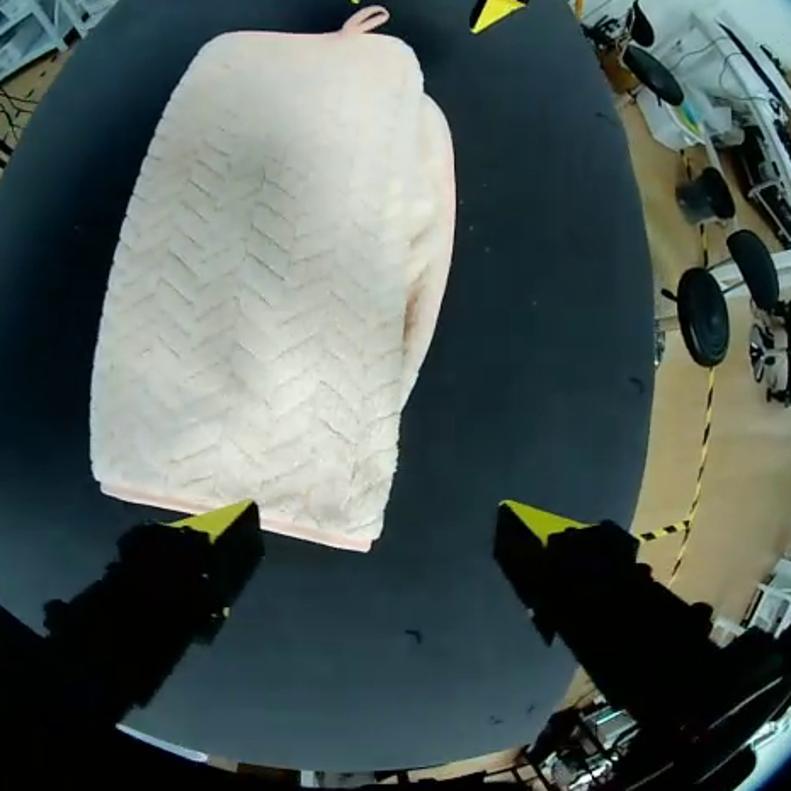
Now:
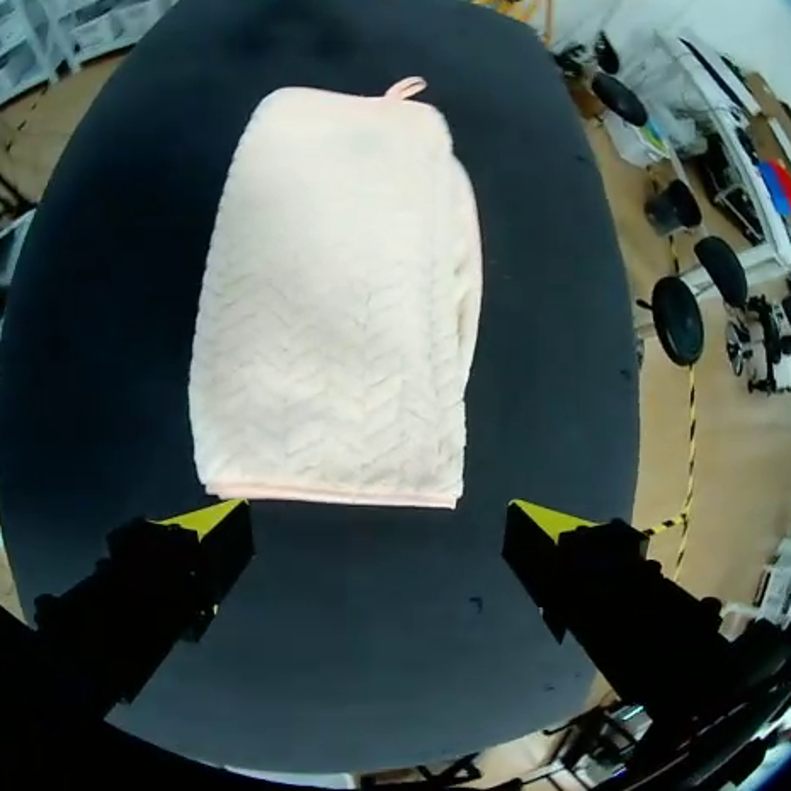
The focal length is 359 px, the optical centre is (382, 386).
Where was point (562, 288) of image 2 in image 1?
[564, 267]
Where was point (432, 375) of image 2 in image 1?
[361, 374]
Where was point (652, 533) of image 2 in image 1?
[651, 537]
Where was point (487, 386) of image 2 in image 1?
[447, 388]
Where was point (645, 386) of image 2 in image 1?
[661, 384]
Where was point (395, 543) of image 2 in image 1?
[319, 565]
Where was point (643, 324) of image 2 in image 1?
[666, 315]
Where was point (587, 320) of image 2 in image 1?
[594, 311]
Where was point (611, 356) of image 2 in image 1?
[620, 358]
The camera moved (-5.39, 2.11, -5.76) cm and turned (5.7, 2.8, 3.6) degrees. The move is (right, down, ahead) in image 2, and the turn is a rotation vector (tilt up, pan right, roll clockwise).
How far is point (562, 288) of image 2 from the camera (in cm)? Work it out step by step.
In image 1: (564, 267)
Lens distortion: too large to triangulate
Estimated depth ≈ 30.7 cm
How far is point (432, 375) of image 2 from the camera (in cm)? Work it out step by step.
In image 1: (361, 374)
Lens distortion: small
With the camera's turn undone = (361, 374) rotated by (-5.7, -2.8, -3.6) degrees = (344, 412)
Parallax in x = 344 − 432 = -88 px
Pixels from centre = 344 − 382 = -38 px
Depth = (focal length × move right − pixels from centre × move ahead) ÷ parallax = (359 × (-5.39) − (-38) × (-5.76)) ÷ (-88) = (-1935.01 − 218.88) ÷ (-88) = -2153.89 ÷ (-88) = 24.5 cm
